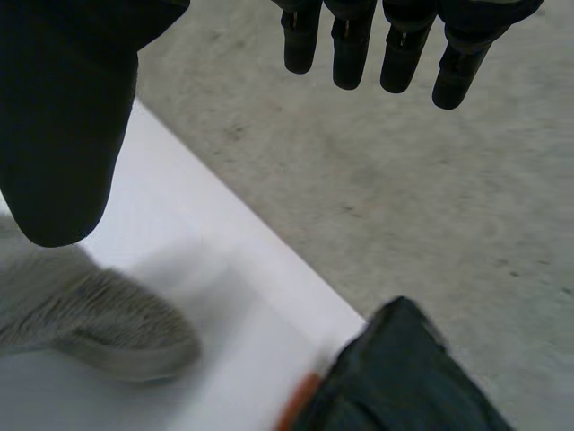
Given the spot at pixel (413,117) and the dark cloth seen at (404,378), the farther one from the lens is the spot at pixel (413,117).
Seen from the camera, of the spot at pixel (195,318) and the spot at pixel (548,291) the further one is the spot at pixel (548,291).
From where the picture was taken, the spot at pixel (529,406) is about 53.2 centimetres away.
The vector from the spot at pixel (515,286) to the dark cloth seen at (404,378) has a length of 36.8 centimetres.
